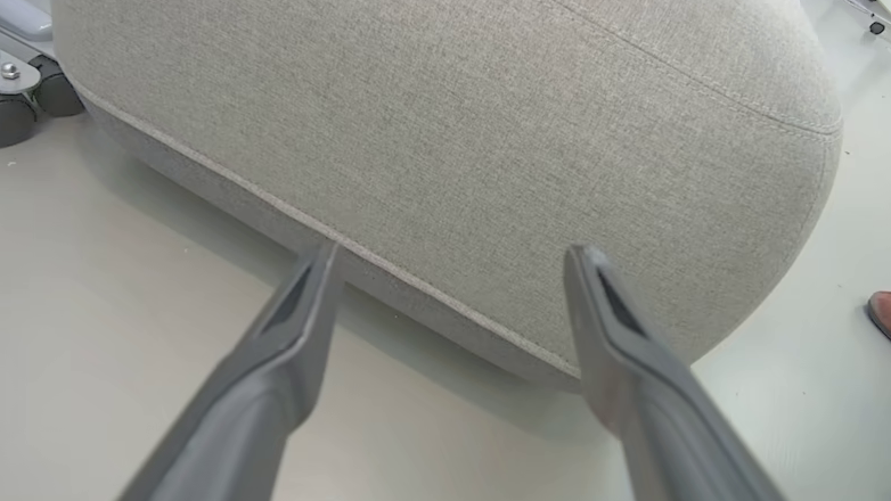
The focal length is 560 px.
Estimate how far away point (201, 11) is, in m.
0.34
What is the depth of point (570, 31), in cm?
29.7
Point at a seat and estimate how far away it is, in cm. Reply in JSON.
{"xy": [436, 67], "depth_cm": 31.1}
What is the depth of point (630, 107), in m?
0.30
